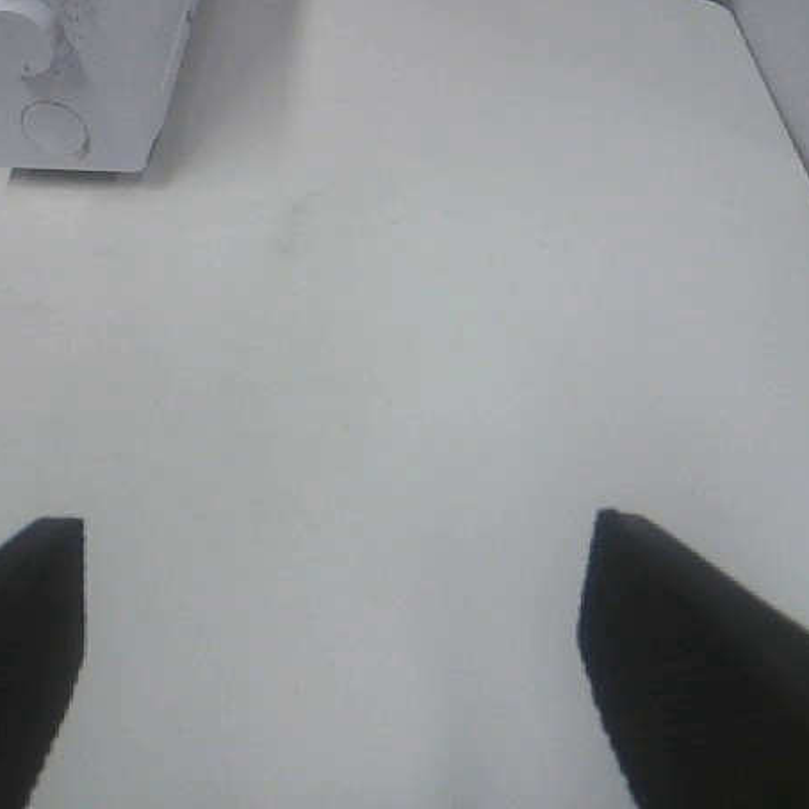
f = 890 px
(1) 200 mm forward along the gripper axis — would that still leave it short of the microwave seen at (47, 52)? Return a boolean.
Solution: true
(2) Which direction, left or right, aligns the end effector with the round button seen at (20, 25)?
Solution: left
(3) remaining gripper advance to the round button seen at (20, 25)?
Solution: 14.1 in
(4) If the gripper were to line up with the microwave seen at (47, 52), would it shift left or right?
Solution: left
